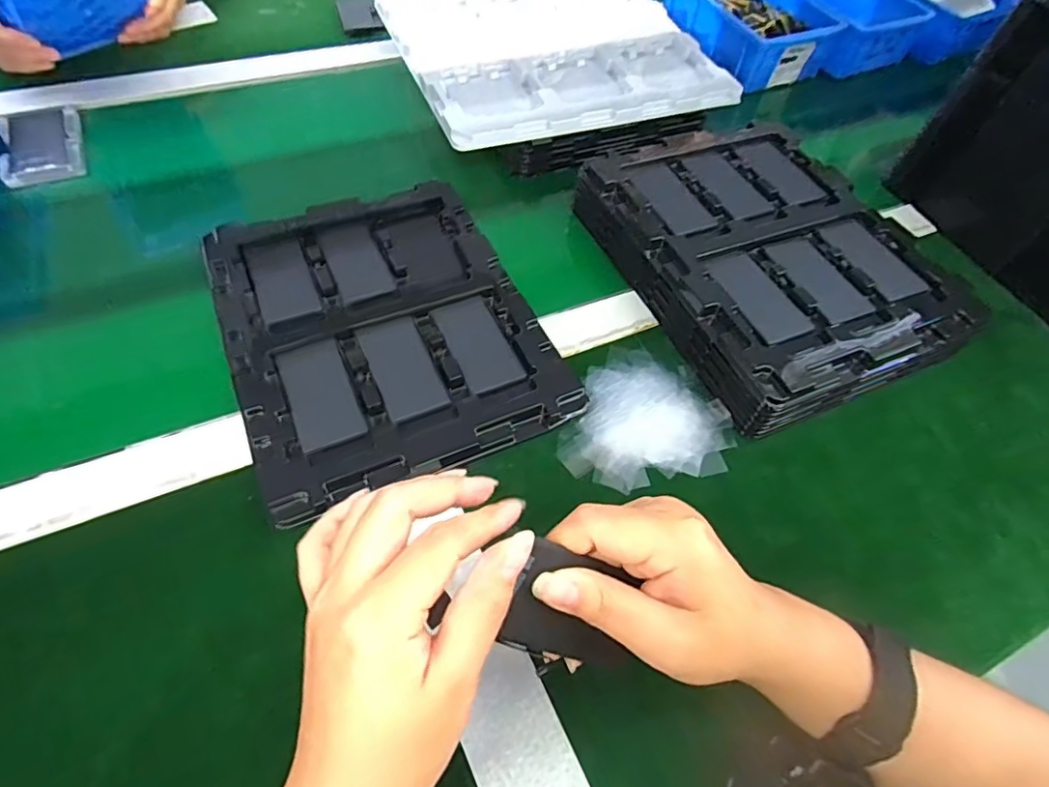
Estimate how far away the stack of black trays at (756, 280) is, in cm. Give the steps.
Edges: (579, 172), (985, 317)
True span ~ 35.9 cm
Span in pixels = sqrt((985 - 579)**2 + (317 - 172)**2) = 431 px
Focal length ~ 570 px
Depth = focal length * true span / span in pixels = 570 * 35.9 / 431 = 47.5 cm
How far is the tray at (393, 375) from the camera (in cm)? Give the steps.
Edges: (261, 494), (579, 377)
True span ~ 25.5 cm
Span in pixels = sqrt((579 - 261)**2 + (494 - 377)**2) = 339 px
Depth = focal length * true span / span in pixels = 570 * 25.5 / 339 = 42.9 cm
